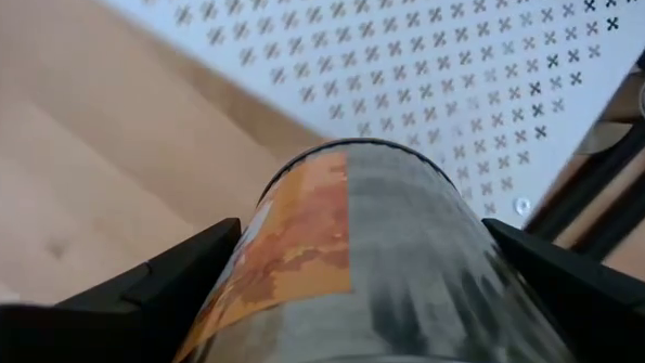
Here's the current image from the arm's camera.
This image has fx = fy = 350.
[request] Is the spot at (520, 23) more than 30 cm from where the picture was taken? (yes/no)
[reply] no
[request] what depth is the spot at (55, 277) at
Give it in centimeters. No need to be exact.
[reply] ~31 cm
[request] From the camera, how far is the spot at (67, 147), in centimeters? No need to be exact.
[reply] ~29 cm
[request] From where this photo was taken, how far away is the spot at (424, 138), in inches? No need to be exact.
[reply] ~7 in
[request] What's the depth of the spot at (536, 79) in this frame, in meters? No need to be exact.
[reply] ~0.18 m
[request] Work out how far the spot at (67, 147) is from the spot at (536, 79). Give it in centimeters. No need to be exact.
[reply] ~34 cm
